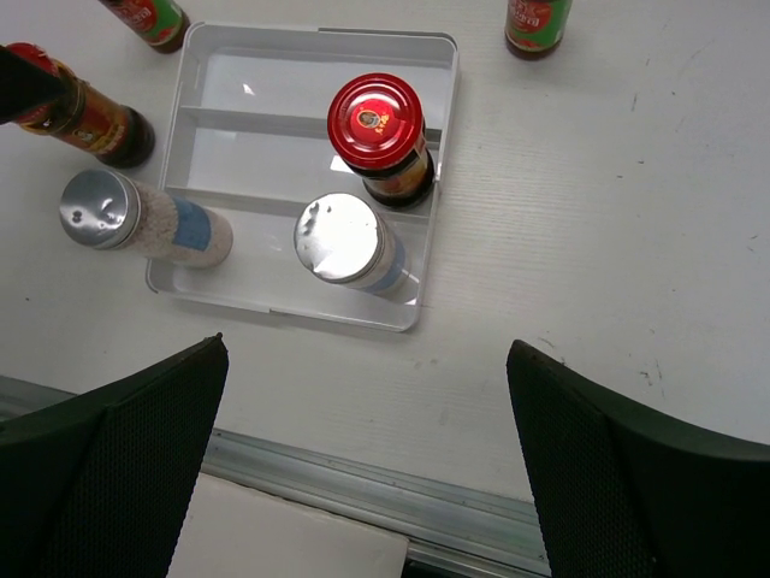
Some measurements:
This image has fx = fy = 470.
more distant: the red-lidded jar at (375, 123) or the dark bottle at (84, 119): the dark bottle
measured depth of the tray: 18.9 inches
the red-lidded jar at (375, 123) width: 2.4 inches
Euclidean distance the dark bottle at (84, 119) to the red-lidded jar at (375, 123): 11.4 inches
